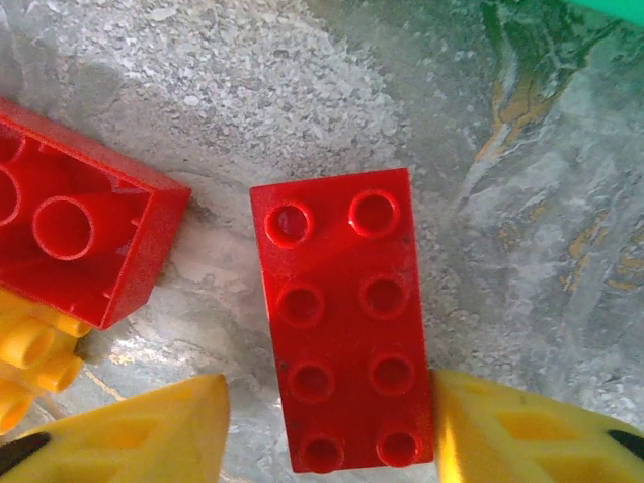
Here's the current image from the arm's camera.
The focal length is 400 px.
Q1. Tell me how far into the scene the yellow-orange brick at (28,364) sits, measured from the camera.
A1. 7.9 cm

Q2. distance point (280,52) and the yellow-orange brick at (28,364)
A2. 8.6 cm

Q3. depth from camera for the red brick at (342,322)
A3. 8.1 cm

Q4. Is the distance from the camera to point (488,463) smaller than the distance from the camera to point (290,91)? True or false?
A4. True

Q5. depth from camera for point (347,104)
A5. 9.3 cm

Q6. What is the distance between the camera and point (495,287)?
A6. 9.8 cm

